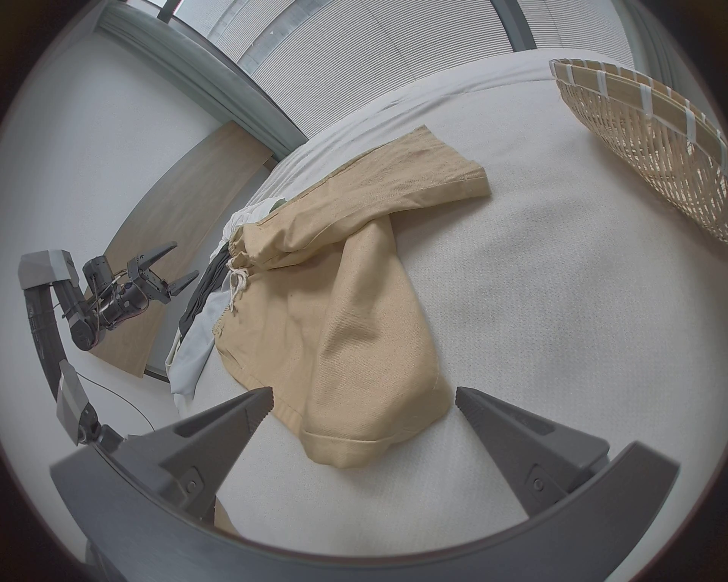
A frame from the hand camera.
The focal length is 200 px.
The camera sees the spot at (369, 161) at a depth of 29.6 cm.
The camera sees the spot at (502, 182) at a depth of 13.2 cm.
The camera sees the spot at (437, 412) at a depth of 9.1 cm.
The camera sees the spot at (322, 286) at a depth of 20.1 cm.
